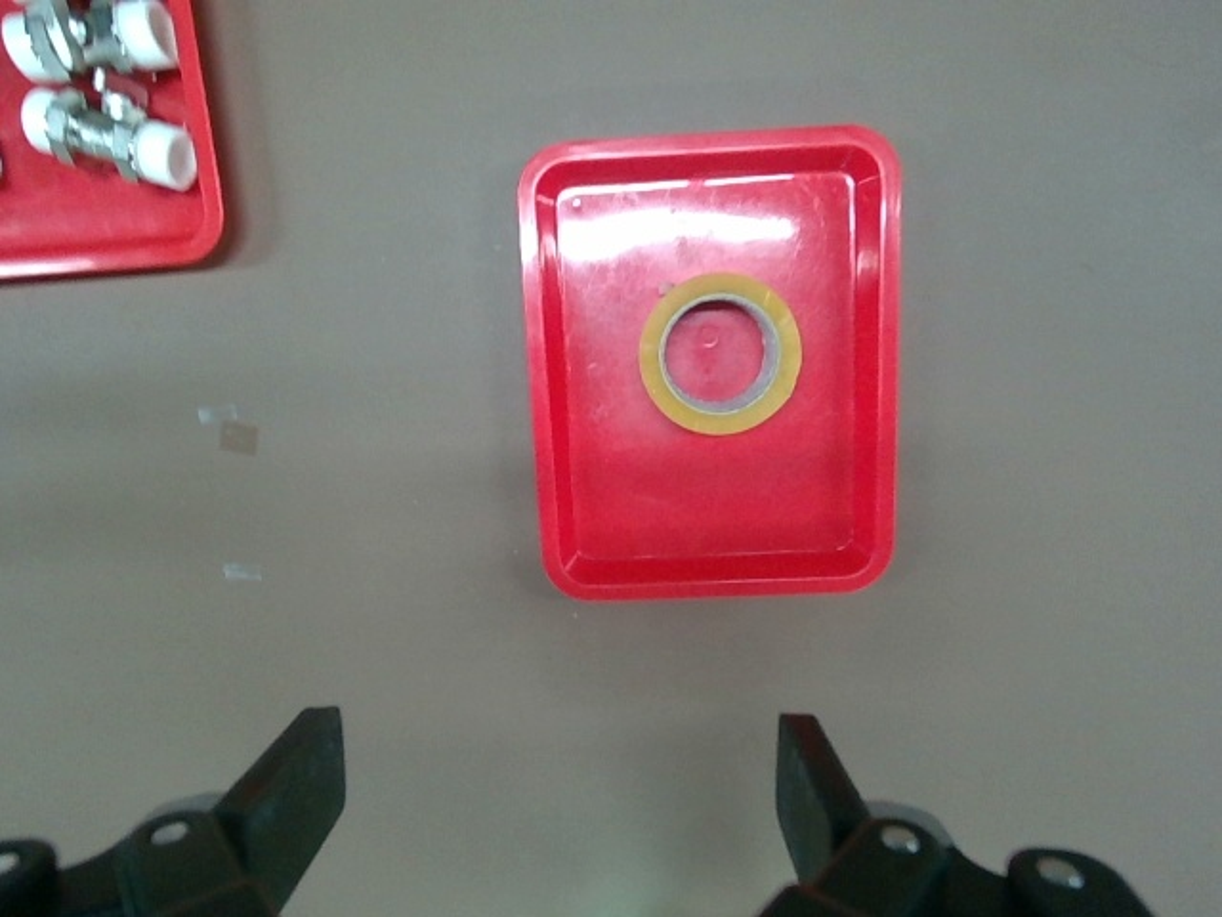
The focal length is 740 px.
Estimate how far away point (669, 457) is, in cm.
57.3
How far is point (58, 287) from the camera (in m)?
0.567
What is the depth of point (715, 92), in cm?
52.2
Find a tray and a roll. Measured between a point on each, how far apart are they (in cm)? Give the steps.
Tray: pixel (709, 518), depth ≈ 58.0 cm
Roll: pixel (652, 358), depth ≈ 53.4 cm
Difference in the image plane ≈ 12.8 cm
Depth difference = 58.0 - 53.4 = 4.6 cm
Straight-line distance = √(difference in the image plane² + depth difference²) = √(12.8² + 4.6²) = 13.6 cm
